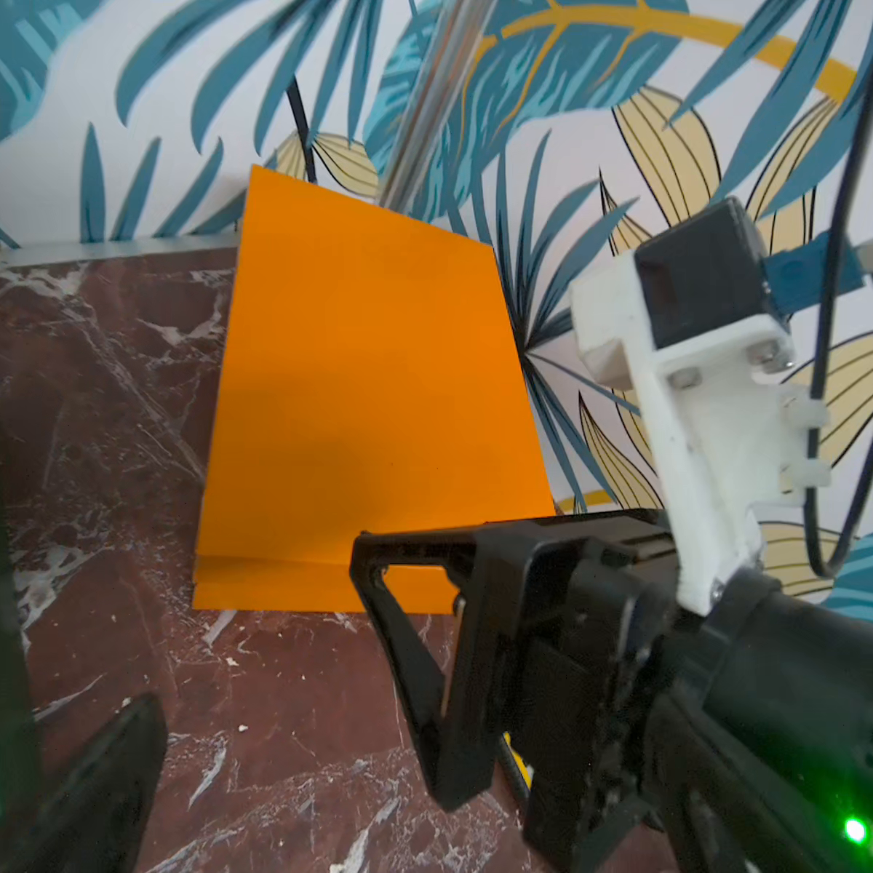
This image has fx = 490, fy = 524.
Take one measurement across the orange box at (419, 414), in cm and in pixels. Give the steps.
True span ≈ 24.8 cm
Opposite edges: (219, 386), (536, 431)
Span in the image = √((536 − 219)² + (431 − 386)²) = 320 px
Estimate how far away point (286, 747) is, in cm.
33.5
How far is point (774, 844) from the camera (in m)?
0.064
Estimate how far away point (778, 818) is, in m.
0.065
